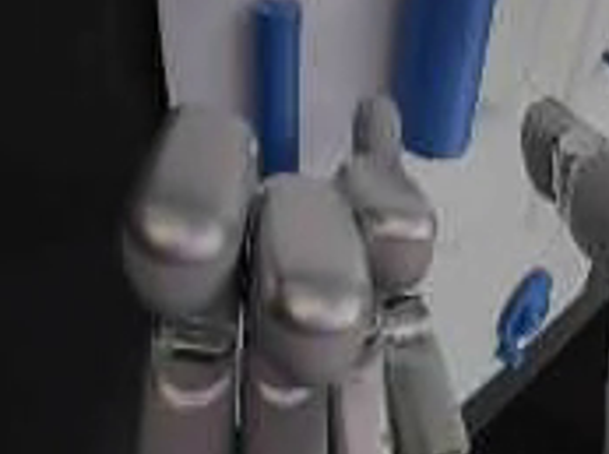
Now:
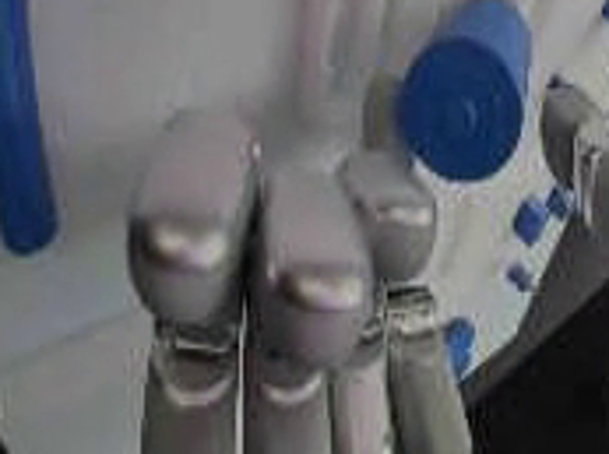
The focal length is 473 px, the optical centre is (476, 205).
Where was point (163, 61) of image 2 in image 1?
[353, 57]
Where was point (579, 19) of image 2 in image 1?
out of view
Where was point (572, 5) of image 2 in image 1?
out of view
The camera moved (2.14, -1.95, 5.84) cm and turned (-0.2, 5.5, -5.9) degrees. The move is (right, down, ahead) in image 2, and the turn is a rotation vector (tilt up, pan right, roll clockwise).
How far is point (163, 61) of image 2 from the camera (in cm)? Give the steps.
In image 1: (353, 57)
Lens distortion: too large to triangulate
Depth by eye ≈ 9.8 cm
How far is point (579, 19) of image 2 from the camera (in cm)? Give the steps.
In image 1: out of view, so can't triangulate
Depth by eye ≈ 22.2 cm
